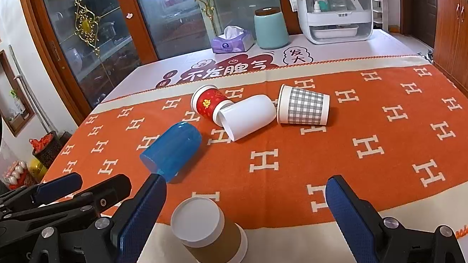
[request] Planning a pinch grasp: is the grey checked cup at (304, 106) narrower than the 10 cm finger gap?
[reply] yes
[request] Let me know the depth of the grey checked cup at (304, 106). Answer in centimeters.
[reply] 35.8 cm
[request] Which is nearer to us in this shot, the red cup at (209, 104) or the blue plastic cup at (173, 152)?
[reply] the blue plastic cup
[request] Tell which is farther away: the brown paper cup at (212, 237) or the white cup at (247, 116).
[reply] the white cup
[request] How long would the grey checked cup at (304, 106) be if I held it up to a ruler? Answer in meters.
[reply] 0.090 m
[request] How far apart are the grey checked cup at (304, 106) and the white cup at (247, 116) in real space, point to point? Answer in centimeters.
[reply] 9.9 cm
